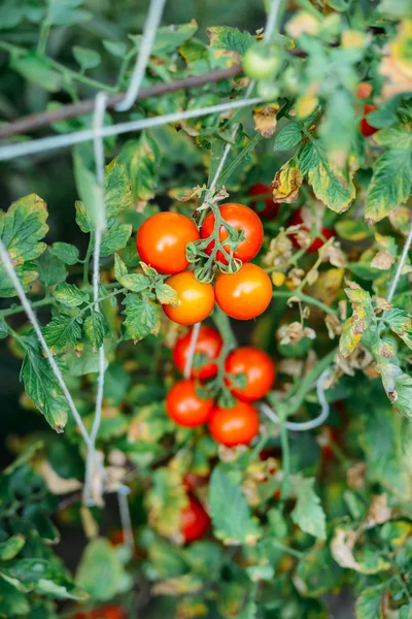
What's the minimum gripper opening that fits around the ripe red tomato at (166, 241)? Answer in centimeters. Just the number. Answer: 3.6
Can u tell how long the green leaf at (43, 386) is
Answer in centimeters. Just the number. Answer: 6.5
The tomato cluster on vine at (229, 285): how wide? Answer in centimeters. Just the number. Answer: 8.2
